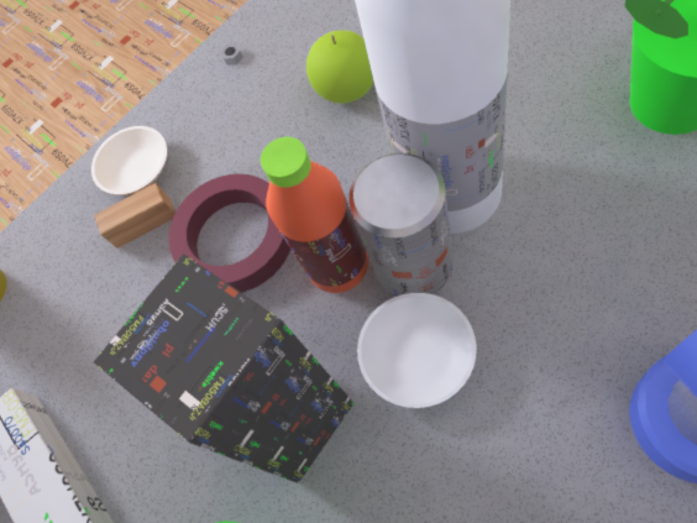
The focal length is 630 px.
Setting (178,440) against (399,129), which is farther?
(178,440)

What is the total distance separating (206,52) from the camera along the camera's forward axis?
2.247 ft

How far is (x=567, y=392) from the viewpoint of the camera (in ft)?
1.525

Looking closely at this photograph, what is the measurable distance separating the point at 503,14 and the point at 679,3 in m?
0.227

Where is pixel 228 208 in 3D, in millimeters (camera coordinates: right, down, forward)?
(-113, -50, 594)

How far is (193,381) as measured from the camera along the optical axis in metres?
0.313

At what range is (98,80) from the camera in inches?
66.66

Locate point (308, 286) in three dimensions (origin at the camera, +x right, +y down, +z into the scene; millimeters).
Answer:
(-35, 21, 543)

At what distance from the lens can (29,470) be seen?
48.7 cm

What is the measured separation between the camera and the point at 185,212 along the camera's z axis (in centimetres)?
57.2

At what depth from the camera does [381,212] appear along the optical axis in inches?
16.50

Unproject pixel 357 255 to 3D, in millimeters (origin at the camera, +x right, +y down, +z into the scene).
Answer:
(7, -5, 504)

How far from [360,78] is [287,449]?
33.5 centimetres

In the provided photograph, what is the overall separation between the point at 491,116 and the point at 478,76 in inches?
1.94

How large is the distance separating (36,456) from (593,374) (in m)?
0.430

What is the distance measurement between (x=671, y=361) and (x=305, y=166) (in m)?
0.240

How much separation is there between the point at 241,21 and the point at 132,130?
17.6 centimetres

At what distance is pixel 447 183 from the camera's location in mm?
464

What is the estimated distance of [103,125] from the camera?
63.85 inches
